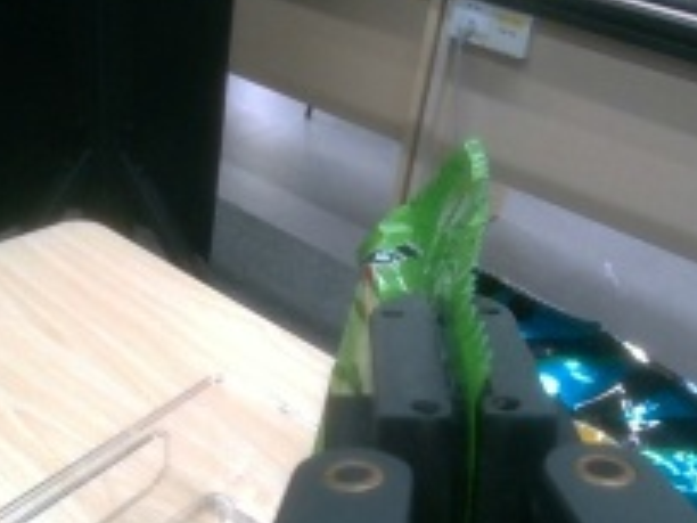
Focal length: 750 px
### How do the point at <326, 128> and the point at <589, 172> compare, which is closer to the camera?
point at <589, 172>

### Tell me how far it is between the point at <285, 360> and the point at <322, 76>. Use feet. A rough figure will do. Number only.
5

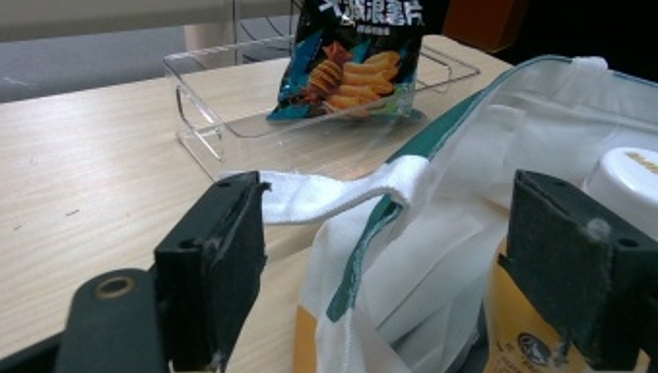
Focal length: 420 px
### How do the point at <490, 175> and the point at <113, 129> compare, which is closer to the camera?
point at <490, 175>

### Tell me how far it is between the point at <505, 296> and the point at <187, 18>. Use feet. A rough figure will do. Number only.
6

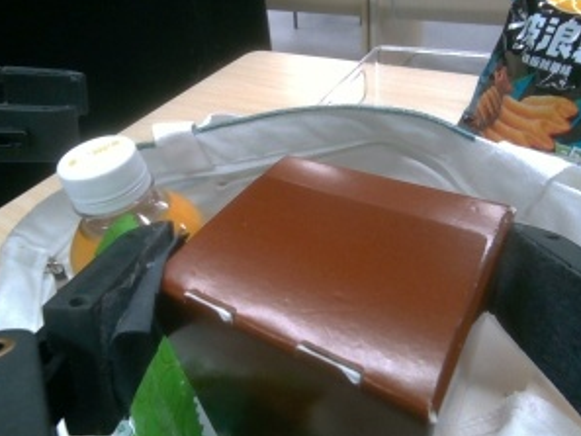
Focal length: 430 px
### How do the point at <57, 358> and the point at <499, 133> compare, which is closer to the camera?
point at <57, 358>

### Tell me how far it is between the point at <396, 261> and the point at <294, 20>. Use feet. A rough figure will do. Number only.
9

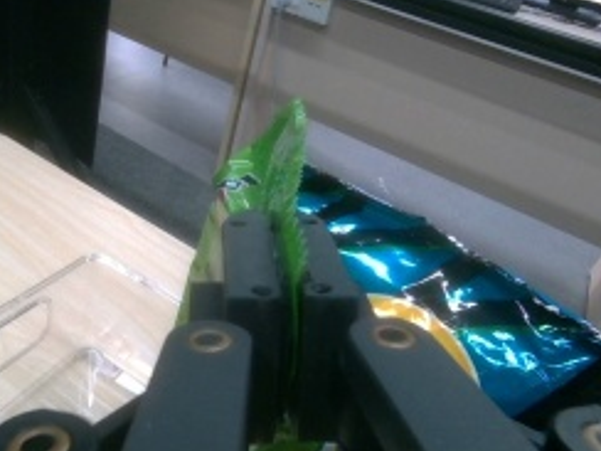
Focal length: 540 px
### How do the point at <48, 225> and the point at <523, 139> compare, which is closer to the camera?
point at <48, 225>

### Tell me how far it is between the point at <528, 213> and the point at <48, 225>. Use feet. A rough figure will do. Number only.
4

